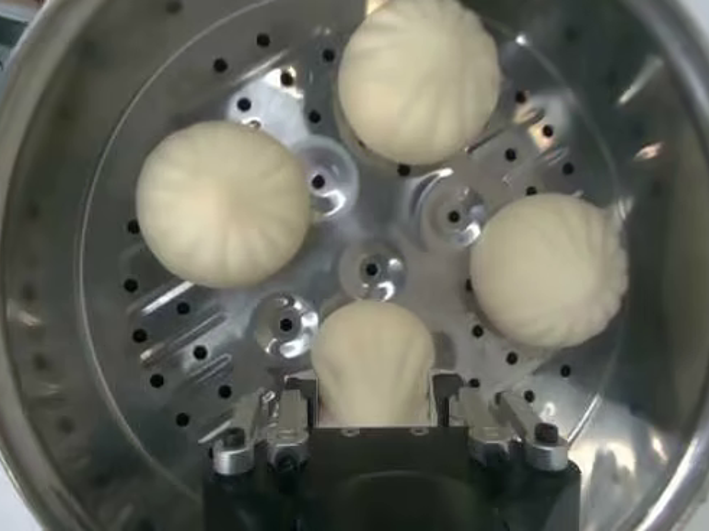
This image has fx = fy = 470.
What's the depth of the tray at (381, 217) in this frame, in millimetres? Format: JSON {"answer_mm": 245}
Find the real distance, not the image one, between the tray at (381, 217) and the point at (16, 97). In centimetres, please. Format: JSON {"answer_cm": 16.0}
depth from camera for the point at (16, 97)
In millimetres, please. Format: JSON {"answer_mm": 168}
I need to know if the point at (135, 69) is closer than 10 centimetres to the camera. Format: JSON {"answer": false}
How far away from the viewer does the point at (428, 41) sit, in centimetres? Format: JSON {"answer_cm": 20.4}
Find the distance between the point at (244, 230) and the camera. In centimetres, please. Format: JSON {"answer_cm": 19.8}
